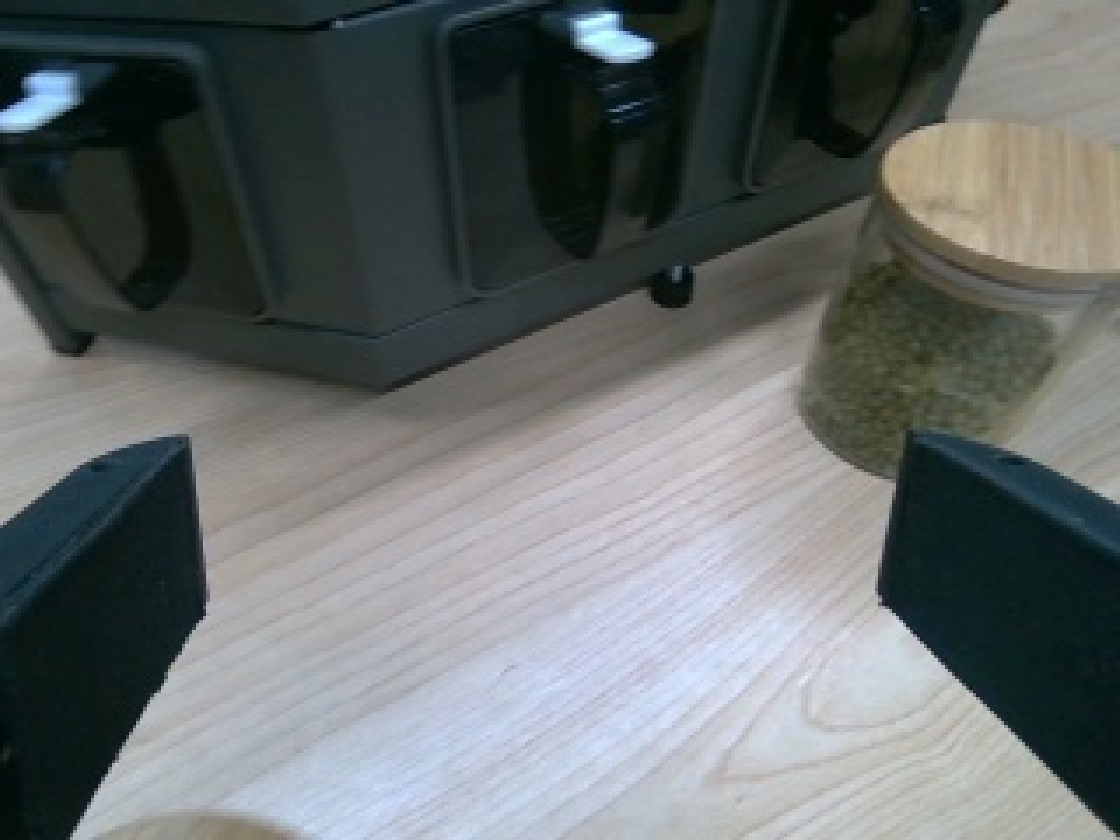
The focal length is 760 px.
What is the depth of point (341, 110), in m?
0.174
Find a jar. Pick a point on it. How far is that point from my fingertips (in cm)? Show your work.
Where the fingertips would meet: pixel (531, 464), depth ≈ 11.2 cm
Jar: pixel (1020, 222), depth ≈ 18.2 cm
Ahead = object depth - fingertip depth = 18.2 - 11.2 = 7.0 cm
Right of the fingertips ≈ 12.5 cm
Down from the fingertips ≈ -5.4 cm
Straight-line distance = √(ahead² + right² + down²) = √(7.0² + 12.5² + (-5.4)²) = 15.3 cm
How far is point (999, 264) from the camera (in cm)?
17.6
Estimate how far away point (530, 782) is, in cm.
18.5
